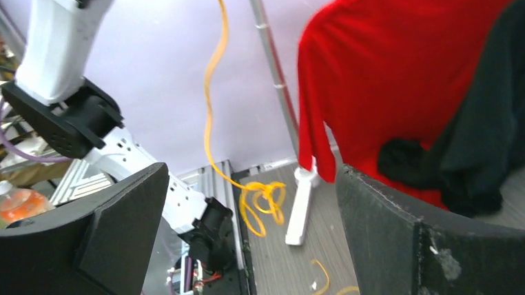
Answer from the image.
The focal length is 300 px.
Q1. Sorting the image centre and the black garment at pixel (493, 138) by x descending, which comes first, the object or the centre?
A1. the object

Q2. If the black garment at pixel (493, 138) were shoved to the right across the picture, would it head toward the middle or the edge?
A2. the edge

